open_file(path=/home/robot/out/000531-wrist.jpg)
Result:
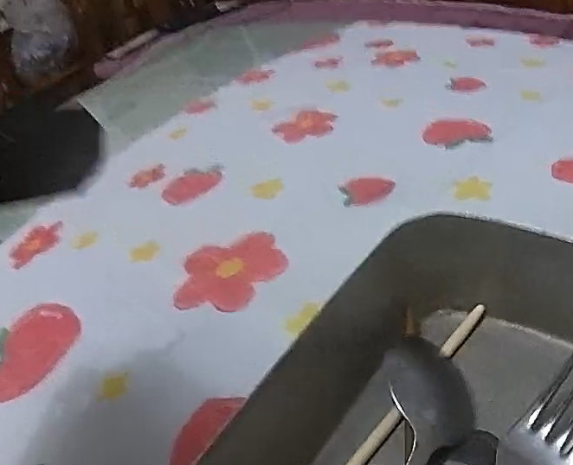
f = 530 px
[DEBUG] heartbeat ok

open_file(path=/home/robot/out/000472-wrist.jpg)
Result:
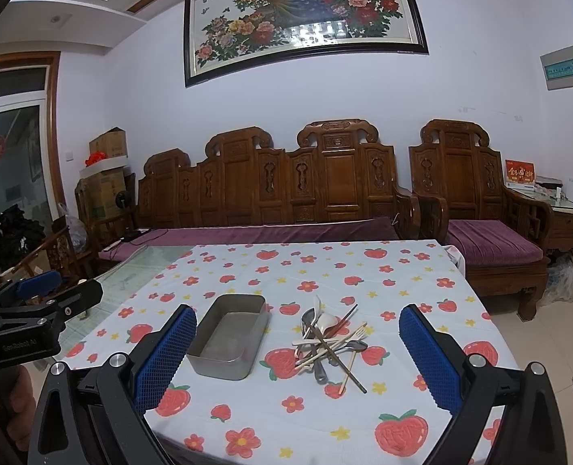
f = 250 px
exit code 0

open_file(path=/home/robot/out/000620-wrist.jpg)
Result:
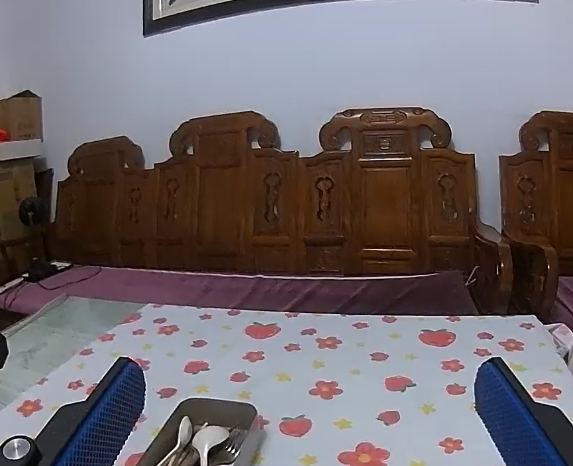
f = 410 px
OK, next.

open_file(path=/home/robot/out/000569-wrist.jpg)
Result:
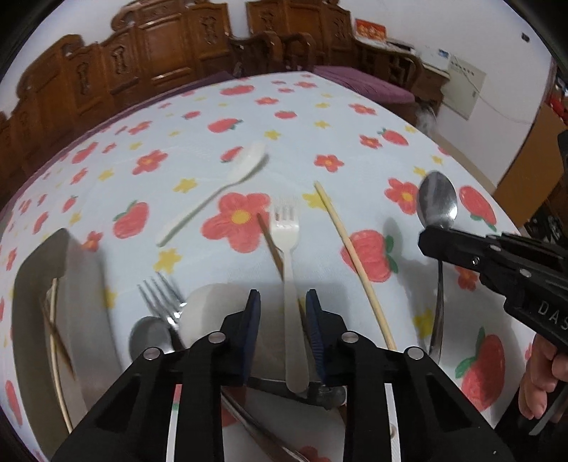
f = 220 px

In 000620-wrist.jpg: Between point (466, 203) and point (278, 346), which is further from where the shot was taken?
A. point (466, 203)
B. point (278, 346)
A
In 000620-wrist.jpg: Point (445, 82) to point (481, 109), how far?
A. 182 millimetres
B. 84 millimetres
A
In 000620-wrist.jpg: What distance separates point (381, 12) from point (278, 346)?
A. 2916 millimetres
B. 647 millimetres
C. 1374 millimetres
C
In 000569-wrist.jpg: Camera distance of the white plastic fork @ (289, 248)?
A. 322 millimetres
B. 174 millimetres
B
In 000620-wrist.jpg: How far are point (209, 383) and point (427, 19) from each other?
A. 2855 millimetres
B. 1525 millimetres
B
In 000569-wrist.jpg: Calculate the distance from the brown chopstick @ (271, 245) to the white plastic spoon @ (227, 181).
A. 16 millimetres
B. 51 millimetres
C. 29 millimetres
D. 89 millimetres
D
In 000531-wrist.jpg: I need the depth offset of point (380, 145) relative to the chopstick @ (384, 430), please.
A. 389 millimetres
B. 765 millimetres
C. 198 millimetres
C
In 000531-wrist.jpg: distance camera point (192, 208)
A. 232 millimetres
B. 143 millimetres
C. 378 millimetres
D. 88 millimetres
C
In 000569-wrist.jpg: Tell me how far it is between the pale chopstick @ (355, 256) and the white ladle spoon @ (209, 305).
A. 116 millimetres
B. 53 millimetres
A
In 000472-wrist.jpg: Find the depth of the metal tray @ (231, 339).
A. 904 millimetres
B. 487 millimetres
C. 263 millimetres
B
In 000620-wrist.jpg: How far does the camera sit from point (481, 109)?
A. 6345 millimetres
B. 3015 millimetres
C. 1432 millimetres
C
